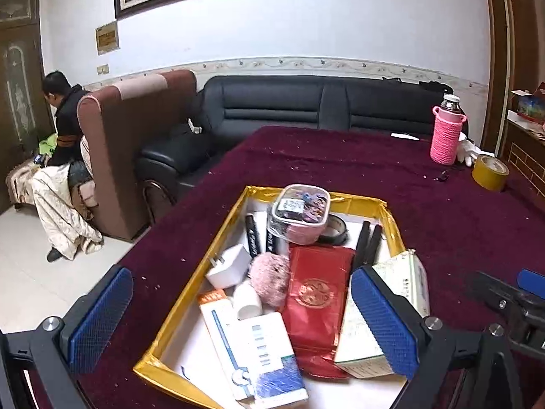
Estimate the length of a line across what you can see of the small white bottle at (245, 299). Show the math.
Actual span ~ 2.6 cm
Endpoints: (232, 304), (258, 295)
Span in pixels = sqrt((258 - 232)**2 + (304 - 295)**2) = 28 px
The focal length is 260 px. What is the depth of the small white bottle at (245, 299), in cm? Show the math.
Distance from the camera = focal length * actual span / span in pixels = 260 * 2.6 / 28 = 24.1 cm
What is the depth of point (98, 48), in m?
2.00
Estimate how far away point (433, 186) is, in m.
0.45
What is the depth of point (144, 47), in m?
1.89
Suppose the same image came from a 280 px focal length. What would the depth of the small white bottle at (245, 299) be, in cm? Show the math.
Distance from the camera = focal length * actual span / span in pixels = 280 * 2.6 / 28 = 26.0 cm
